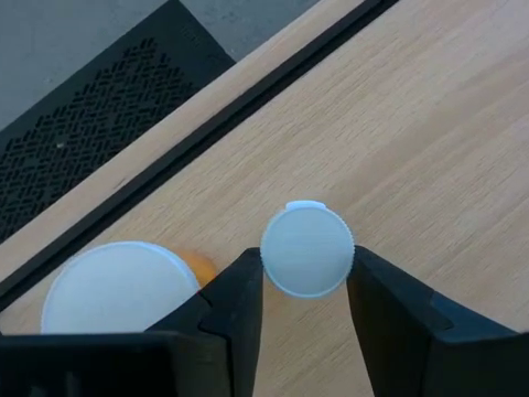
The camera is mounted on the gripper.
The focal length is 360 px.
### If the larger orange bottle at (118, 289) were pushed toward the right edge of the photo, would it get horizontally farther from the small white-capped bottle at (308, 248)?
No

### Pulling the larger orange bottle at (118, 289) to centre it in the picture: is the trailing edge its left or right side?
Left

